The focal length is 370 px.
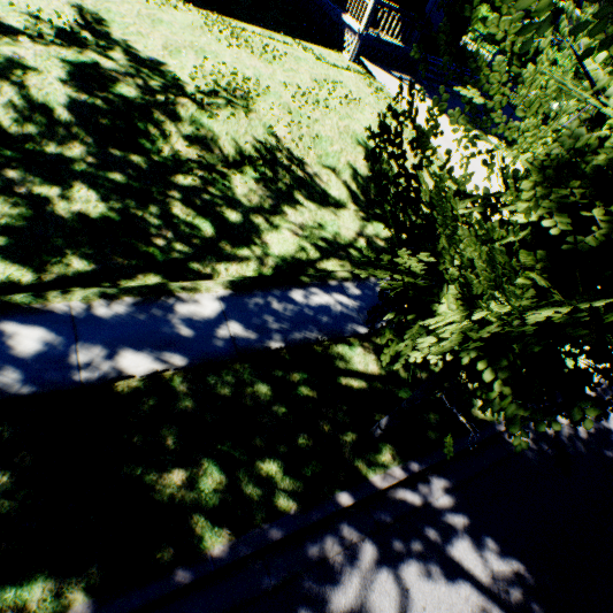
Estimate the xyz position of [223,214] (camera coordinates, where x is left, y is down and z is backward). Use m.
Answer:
(1.49, -1.65, -6.71)

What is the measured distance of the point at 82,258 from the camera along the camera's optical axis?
510 centimetres

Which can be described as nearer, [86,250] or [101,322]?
[101,322]

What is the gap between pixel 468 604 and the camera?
392 cm

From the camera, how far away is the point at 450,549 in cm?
425

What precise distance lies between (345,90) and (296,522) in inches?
456

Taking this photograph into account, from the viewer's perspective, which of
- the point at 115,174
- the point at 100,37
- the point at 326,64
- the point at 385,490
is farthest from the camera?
the point at 326,64

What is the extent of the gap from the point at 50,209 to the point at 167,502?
174 inches

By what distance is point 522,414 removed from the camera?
2107 mm

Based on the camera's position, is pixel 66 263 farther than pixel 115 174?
No

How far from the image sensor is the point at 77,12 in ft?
27.2

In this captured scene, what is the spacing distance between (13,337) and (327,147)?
7434mm

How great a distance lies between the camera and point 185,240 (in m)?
6.01

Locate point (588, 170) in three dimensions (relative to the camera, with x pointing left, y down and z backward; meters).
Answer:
(-1.31, -0.63, -1.71)

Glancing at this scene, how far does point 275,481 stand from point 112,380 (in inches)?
83.2

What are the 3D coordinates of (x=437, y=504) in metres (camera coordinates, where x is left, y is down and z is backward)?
(-1.66, 2.50, -4.56)

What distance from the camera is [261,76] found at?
31.7ft

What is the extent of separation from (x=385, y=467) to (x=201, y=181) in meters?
5.83

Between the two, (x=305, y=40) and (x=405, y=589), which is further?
(x=305, y=40)

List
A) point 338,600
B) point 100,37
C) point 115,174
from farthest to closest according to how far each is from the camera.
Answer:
1. point 100,37
2. point 115,174
3. point 338,600

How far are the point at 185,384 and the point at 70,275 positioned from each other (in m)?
2.18

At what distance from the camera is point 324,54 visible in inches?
550

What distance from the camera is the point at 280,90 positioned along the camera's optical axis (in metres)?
9.54
